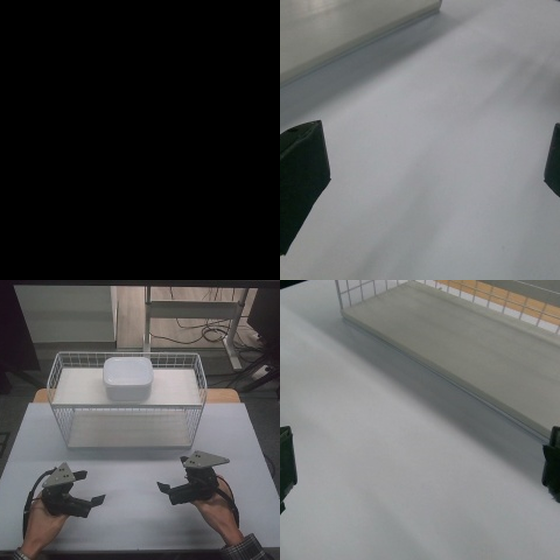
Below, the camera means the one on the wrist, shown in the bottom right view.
the table at (x=353, y=455) depth from viewpoint	231 mm
front-most of the point at (x=469, y=545), the point at (x=442, y=394)	The point at (x=469, y=545)
the point at (x=423, y=307) camera distance	383 mm
